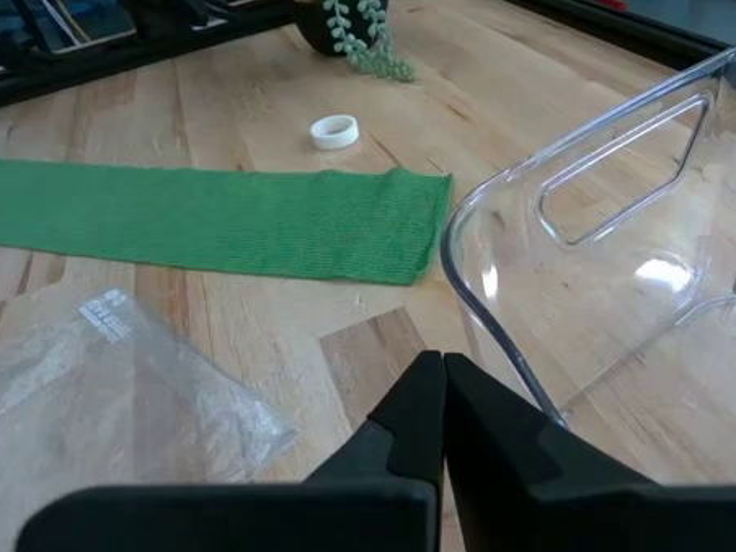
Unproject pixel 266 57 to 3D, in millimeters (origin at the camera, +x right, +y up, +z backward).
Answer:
(-108, 233, -572)

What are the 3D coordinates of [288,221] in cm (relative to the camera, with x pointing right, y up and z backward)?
(-4.9, 3.4, -32.8)

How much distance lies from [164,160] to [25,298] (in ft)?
0.506

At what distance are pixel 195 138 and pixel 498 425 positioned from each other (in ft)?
1.417

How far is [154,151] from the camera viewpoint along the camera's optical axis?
17.57 inches

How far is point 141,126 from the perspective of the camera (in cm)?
49.2

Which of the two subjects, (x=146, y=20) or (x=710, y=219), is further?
(x=146, y=20)

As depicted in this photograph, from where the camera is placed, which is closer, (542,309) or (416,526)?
(416,526)

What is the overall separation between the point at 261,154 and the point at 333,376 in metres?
0.228

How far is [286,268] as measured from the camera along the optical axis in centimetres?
29.3

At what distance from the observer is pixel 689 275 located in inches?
9.22

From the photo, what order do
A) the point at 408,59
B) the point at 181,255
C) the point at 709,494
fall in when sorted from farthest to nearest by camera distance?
the point at 408,59 → the point at 181,255 → the point at 709,494

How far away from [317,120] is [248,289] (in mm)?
199

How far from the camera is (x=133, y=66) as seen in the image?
0.632m

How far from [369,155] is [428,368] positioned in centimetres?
29.4

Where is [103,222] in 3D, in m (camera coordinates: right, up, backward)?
(-0.181, 0.036, -0.370)

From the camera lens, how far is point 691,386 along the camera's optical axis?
19.4 cm

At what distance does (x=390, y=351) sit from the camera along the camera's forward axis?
0.236 m

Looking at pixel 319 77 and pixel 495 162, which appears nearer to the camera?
pixel 495 162

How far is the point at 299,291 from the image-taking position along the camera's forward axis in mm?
278

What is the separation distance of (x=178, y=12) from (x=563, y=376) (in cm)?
61.6

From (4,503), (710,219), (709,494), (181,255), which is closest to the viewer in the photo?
(709,494)

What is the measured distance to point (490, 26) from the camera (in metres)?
0.525
